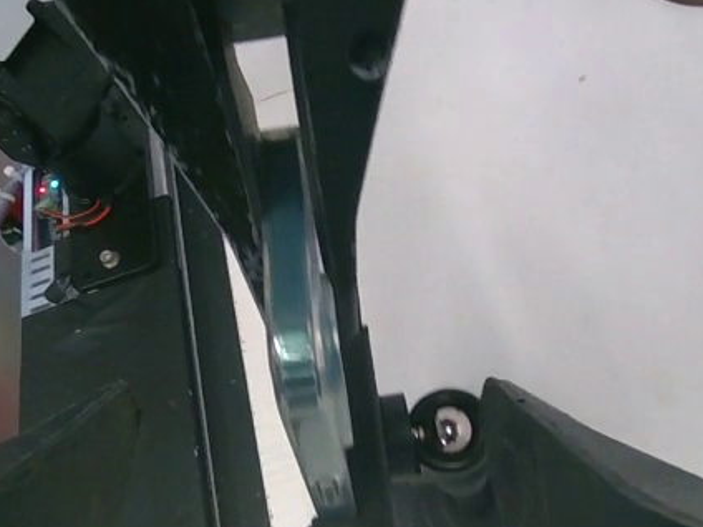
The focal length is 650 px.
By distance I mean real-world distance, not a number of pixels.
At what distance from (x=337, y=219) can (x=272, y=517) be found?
10.85 inches

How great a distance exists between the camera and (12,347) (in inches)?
18.05

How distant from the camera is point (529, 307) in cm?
39.4

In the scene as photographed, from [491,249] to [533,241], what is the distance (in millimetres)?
26

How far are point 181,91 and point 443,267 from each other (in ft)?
1.049

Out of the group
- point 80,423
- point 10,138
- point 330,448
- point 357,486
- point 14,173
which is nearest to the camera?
point 80,423

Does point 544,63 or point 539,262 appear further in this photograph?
point 544,63

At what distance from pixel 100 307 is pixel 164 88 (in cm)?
38.0

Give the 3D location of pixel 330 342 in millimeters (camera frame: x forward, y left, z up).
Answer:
(124, 4, -15)

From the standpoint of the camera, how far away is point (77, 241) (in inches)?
19.11

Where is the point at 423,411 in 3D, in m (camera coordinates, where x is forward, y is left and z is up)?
(0.206, -0.023, -0.048)

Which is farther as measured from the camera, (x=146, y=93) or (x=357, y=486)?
(x=357, y=486)

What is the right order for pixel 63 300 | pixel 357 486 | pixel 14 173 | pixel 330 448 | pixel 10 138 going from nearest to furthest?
pixel 330 448 → pixel 357 486 → pixel 10 138 → pixel 63 300 → pixel 14 173

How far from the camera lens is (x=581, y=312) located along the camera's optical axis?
0.386 metres

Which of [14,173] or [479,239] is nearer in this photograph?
[479,239]

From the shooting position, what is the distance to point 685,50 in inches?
18.10

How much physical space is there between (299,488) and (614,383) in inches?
7.41

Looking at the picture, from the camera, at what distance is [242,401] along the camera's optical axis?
403 millimetres

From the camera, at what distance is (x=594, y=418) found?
0.355 metres

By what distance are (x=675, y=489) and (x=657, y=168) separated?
14.87 inches

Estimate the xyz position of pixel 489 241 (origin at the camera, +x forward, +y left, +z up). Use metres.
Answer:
(0.421, -0.088, 0.014)

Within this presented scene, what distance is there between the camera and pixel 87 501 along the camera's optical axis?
0.113 meters

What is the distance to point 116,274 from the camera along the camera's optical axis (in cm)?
46.2
